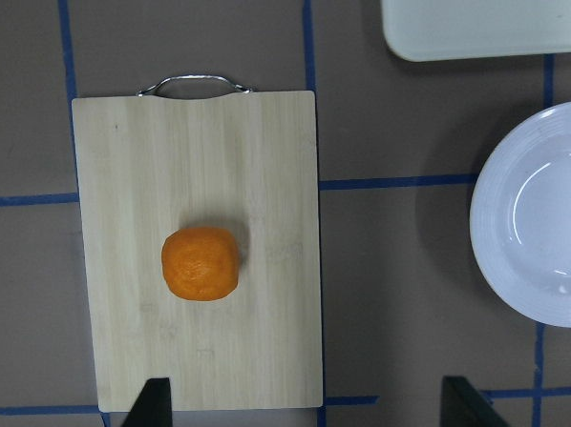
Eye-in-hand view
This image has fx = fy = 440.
Question for the scene: gripper goes 600 millimetres ahead in its facing direction — is the plate @ [520, 200] still beyond it? True or false? Answer: False
gripper to the plate @ [520, 200]: go left or go right? Answer: Right
Vertical misalignment, gripper frame, to the plate @ [520, 200]: how much and which way? Answer: 55 millimetres up
